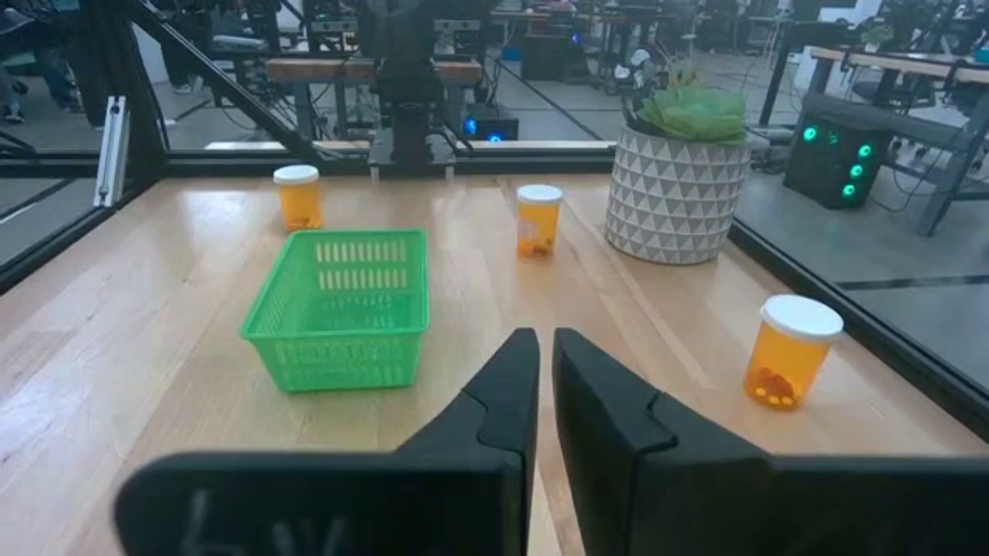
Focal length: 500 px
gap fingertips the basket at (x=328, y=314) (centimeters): 34.0
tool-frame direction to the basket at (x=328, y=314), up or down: down
